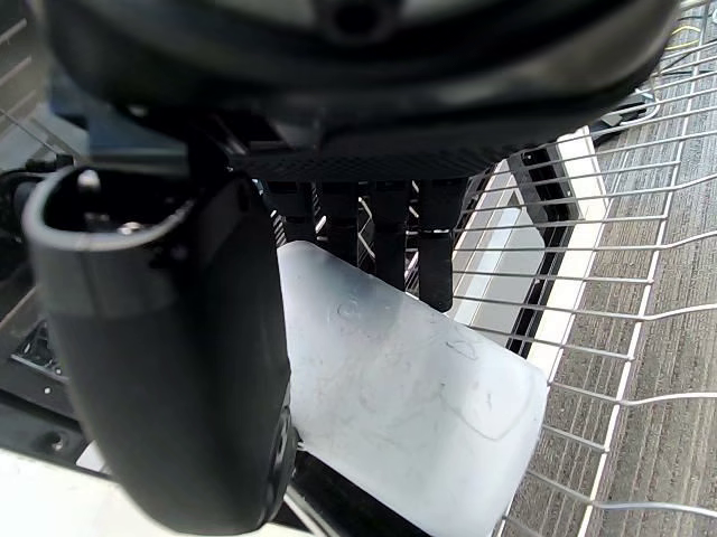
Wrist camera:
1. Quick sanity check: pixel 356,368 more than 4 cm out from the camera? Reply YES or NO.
YES
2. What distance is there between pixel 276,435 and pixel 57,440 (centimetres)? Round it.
about 18 cm
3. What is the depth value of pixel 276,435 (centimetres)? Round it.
about 7 cm
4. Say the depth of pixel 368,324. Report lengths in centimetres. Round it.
about 10 cm
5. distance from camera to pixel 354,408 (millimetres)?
about 93 mm
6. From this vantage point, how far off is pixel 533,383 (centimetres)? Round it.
about 10 cm
